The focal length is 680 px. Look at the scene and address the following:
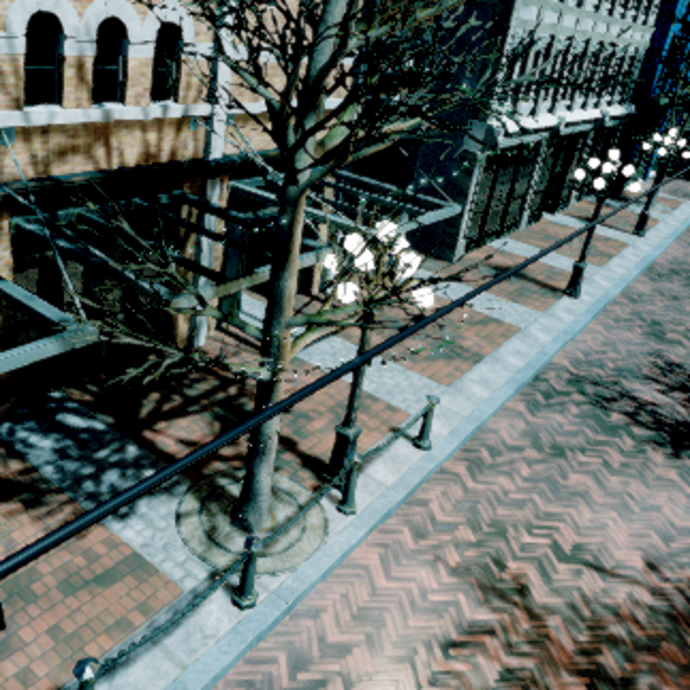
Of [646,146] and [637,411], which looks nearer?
[637,411]

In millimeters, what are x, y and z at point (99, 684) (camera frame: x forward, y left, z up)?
(6362, 2242, -3033)

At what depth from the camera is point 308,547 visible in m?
8.31

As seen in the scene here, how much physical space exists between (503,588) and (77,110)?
7.85m

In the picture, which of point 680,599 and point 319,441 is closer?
point 680,599

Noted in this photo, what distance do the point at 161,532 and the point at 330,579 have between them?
203 cm

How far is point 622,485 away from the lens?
427 inches

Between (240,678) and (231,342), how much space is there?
6.56 meters

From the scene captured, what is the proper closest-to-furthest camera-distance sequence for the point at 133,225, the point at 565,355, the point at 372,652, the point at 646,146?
1. the point at 372,652
2. the point at 133,225
3. the point at 565,355
4. the point at 646,146

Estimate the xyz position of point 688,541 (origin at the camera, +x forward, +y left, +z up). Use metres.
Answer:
(9.96, -4.63, -2.61)

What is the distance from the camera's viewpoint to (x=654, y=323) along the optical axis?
1716 centimetres

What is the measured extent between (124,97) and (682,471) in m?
10.2

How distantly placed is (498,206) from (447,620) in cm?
1446

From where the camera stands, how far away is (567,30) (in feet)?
62.0

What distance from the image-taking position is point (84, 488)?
8.48m

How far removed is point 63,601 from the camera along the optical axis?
278 inches

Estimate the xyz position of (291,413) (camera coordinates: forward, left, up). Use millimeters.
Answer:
(10784, 866, -1019)

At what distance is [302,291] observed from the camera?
586 inches

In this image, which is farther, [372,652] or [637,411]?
[637,411]

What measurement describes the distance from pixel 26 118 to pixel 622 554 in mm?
9314

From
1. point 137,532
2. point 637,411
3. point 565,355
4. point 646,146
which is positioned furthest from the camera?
point 646,146

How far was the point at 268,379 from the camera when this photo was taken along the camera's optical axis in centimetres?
727

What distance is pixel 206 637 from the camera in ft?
23.0
